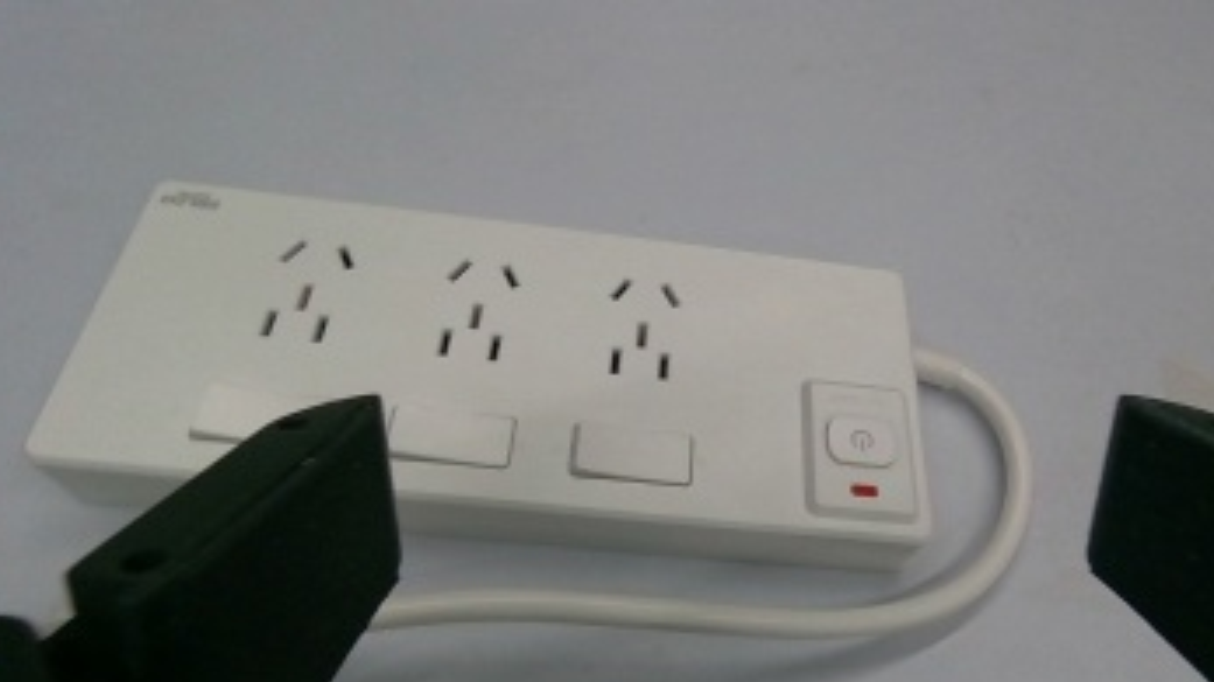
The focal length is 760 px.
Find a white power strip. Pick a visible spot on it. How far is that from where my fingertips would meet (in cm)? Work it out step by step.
Where the fingertips would meet: pixel (760, 433), depth: about 11.2 cm
White power strip: pixel (648, 393), depth: about 19.7 cm
Ahead = object depth - fingertip depth = 19.7 - 11.2 = 8.5 cm
Right of the fingertips: about -2.1 cm
Down from the fingertips: about -0.9 cm
Straight-line distance = sqrt(ahead^2 + right^2 + down^2) = sqrt(8.5^2 + (-2.1)^2 + (-0.9)^2) = 8.8 cm
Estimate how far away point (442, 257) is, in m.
0.209
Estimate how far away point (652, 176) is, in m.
0.263
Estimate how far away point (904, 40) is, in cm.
31.8
